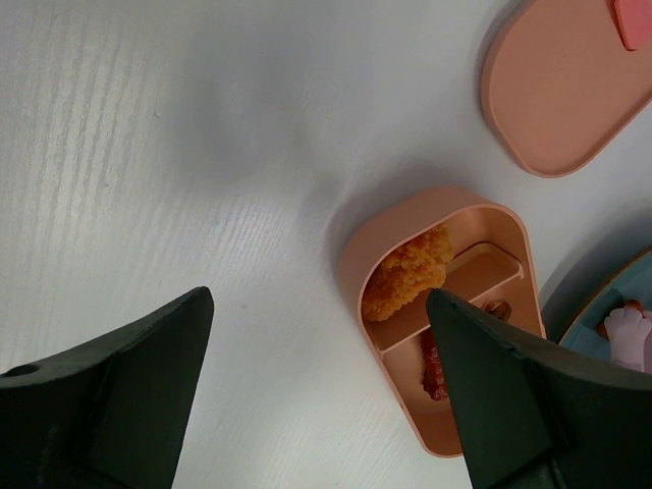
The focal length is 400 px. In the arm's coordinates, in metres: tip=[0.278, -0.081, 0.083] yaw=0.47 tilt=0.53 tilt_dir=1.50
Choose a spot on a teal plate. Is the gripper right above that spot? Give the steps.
Teal plate: at (633, 282)
Where the gripper would land: (283, 230)
Error right in the image: about 0.268 m
Error up in the image: about -0.066 m
Image right, in the arm's axes = (cos(yaw), sin(yaw)) = (cos(0.47), sin(0.47)) = (0.892, 0.453)
Image up, in the arm's axes = (-sin(yaw), cos(yaw)) = (-0.453, 0.892)
Move = error right * image right + error up * image up = 0.268 * (0.892, 0.453) + (-0.066) * (-0.453, 0.892) = (0.269, 0.063) m
Target = tip + move = (0.278, -0.081) + (0.269, 0.063) = (0.547, -0.018) m
Distance to move = sqrt(0.269^2 + 0.063^2) = 0.276 m
Lined up (within 0.02 m)? 0.276 >= 0.02, so no
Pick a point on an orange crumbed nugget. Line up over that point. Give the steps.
Orange crumbed nugget: at (413, 269)
Where the gripper would land: (283, 230)
Error right in the image: about 0.058 m
Error up in the image: about -0.012 m
Image right, in the arm's axes = (cos(yaw), sin(yaw)) = (cos(0.47), sin(0.47)) = (0.892, 0.453)
Image up, in the arm's axes = (-sin(yaw), cos(yaw)) = (-0.453, 0.892)
Move = error right * image right + error up * image up = 0.058 * (0.892, 0.453) + (-0.012) * (-0.453, 0.892) = (0.057, 0.016) m
Target = tip + move = (0.278, -0.081) + (0.057, 0.016) = (0.335, -0.065) m
Distance to move = sqrt(0.057^2 + 0.016^2) = 0.059 m
Lined up before moving (within 0.02 m)? 0.059 >= 0.02, so no
